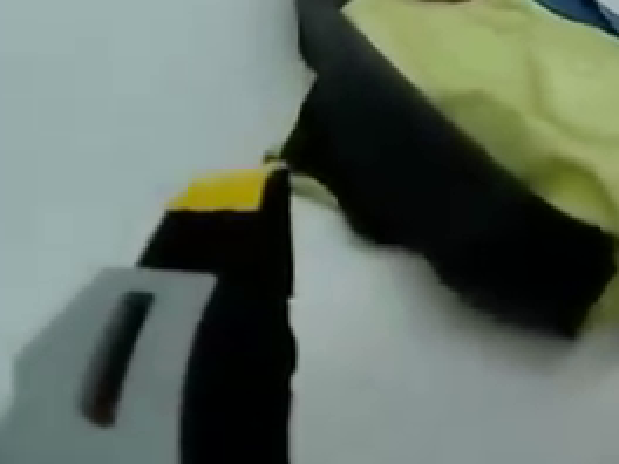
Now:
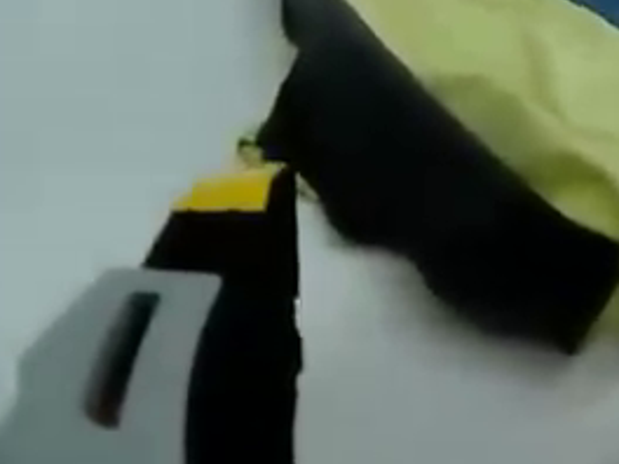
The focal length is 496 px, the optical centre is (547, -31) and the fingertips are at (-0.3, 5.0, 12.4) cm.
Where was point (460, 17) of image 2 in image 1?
[463, 39]
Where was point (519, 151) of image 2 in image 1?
[519, 158]
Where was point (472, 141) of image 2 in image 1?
[477, 152]
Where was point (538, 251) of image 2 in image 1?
[540, 249]
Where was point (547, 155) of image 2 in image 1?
[546, 162]
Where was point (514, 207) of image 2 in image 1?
[518, 209]
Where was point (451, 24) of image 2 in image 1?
[455, 45]
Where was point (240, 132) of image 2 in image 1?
[264, 148]
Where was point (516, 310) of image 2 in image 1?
[520, 301]
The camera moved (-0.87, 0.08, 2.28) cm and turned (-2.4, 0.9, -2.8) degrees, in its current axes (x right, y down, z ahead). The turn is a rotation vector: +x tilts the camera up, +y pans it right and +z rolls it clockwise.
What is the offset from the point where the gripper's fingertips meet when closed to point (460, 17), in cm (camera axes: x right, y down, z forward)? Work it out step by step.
Same point in image 1: (463, 39)
Lens distortion: small
Without the rotation = (463, 39) rotated by (2.4, -0.9, 2.8) degrees = (453, 14)
Disparity in x = 453 - 460 = -7 px, too small to triangulate
Depth by eye ~ 31.9 cm
Right of the camera ~ -5.7 cm
Down from the camera ~ 3.2 cm
Offset = (right, down, depth) - fingertips = (-5.7, 3.2, 31.9) - (-0.3, 5.0, 12.4) = (-5.4, -1.8, 19.5) cm
Between the fingers? no
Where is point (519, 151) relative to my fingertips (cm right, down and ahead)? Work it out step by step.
Same point in image 1: (519, 158)
Lens distortion: too large to triangulate
Depth by eye ~ 19.7 cm
Right of the camera ~ -1.2 cm
Down from the camera ~ 7.6 cm
Offset = (right, down, depth) - fingertips = (-1.2, 7.6, 19.7) - (-0.3, 5.0, 12.4) = (-0.9, 2.6, 7.3) cm
Between the fingers? no
